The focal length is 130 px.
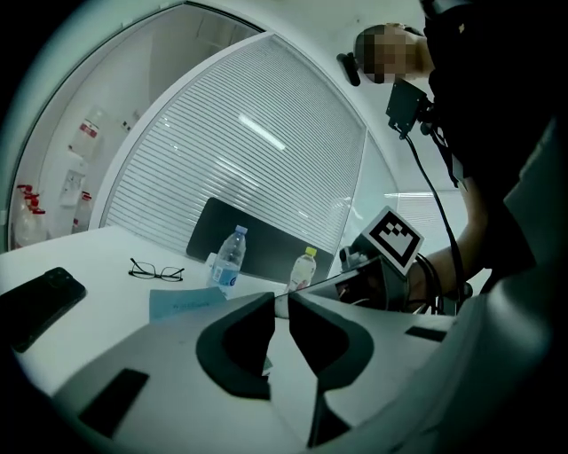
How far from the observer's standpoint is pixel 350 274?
0.123 meters

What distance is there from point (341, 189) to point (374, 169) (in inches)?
30.49

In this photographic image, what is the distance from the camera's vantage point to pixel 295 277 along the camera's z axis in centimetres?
35.7

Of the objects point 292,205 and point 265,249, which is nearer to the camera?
point 265,249

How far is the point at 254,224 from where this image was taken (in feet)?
1.778

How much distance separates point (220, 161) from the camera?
1.637 ft

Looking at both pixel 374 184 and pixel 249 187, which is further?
pixel 374 184

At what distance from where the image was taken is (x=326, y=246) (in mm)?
853

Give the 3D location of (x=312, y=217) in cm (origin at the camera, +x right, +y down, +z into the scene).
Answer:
(18.0, -3.8, 77.3)

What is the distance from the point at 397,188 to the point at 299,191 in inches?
81.40

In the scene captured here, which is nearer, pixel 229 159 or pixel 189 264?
pixel 189 264

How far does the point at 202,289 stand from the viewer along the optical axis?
0.257 metres

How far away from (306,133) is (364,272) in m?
0.841

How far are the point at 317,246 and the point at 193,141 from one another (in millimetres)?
838

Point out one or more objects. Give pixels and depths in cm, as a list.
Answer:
- notebook (185, 301): 20.2 cm

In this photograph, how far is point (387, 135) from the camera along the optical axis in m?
1.372

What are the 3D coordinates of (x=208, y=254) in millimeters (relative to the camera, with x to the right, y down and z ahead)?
(-277, 112, 457)

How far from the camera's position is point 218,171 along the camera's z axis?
0.500m
